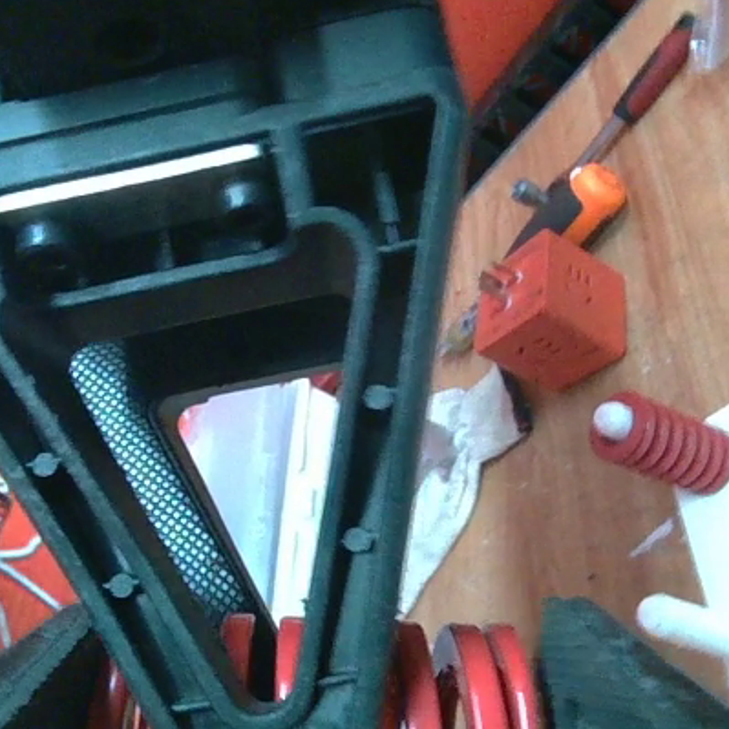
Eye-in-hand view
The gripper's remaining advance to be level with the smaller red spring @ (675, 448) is 6.5 in.
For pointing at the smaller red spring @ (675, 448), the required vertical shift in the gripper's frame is down.
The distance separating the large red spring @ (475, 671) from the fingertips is 0.9 in.
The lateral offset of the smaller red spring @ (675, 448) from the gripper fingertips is 5.3 in right.
